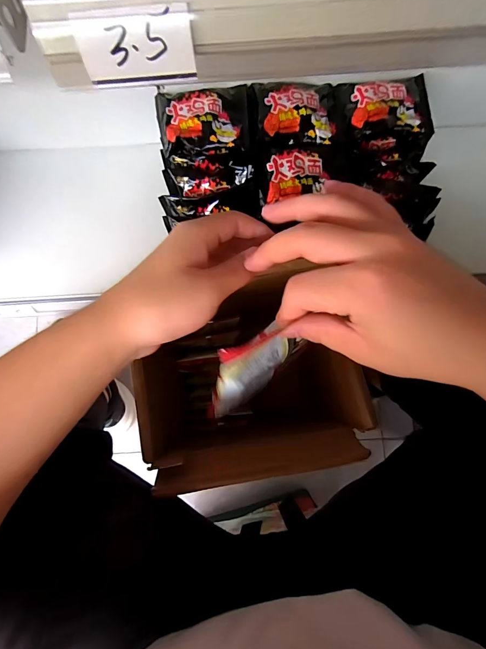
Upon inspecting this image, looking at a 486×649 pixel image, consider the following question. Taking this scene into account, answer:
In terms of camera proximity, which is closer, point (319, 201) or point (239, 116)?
point (319, 201)

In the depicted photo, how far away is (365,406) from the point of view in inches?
15.99

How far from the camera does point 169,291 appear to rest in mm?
203

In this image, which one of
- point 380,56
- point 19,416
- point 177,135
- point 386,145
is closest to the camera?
point 19,416

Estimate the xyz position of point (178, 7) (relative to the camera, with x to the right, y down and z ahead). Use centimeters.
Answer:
(-3.7, -18.1, 18.7)

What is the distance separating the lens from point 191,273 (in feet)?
0.68

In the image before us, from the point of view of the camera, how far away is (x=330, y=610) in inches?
11.21

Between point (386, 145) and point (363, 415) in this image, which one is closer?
point (363, 415)

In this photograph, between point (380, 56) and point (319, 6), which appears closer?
point (319, 6)

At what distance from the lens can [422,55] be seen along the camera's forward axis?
239mm

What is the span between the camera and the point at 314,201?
20.6 cm

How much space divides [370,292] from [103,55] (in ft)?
0.70

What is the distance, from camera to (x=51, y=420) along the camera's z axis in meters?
0.20

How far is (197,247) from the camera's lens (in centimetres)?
22.3

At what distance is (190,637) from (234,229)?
13.93 inches

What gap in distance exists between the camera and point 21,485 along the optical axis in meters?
0.22

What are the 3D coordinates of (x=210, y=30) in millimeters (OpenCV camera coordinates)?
(-20, -179, 199)

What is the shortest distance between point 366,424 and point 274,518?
261 millimetres

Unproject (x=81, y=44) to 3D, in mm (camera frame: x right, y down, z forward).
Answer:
(-97, -168, 197)

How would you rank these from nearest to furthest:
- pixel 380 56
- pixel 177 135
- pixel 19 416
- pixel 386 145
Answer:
pixel 19 416, pixel 380 56, pixel 177 135, pixel 386 145

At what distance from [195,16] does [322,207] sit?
13.3 centimetres

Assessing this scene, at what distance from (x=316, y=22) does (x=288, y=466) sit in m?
0.40

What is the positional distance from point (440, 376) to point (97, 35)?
283mm
